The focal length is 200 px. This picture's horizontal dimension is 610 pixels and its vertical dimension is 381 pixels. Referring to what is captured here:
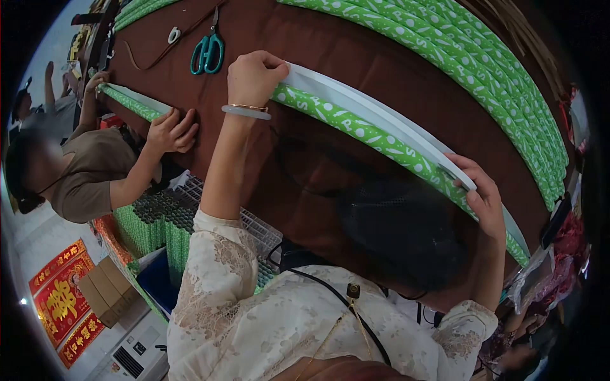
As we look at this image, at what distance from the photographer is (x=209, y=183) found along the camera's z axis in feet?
0.867

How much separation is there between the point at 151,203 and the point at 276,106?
1034 mm

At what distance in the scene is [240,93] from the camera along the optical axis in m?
0.206

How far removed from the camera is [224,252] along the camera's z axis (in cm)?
25.7

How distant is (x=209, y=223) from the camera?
0.270 meters

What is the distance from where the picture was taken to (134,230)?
88.7cm

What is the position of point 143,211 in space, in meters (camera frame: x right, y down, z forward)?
(-0.868, 0.097, 0.825)

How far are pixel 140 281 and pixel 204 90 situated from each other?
1.201m

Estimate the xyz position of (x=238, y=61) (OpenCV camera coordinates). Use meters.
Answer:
(-0.074, -0.163, 0.191)

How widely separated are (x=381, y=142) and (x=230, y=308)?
284 millimetres

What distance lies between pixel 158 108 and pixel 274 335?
1.679ft

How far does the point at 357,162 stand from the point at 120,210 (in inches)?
56.16

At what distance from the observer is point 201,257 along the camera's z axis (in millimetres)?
230

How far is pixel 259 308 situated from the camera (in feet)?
0.640

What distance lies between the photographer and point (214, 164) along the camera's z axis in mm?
252

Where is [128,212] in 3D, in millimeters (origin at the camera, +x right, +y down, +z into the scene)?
(-1033, 113, 838)

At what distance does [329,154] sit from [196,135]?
10.91 inches

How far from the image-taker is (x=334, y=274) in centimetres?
34.8
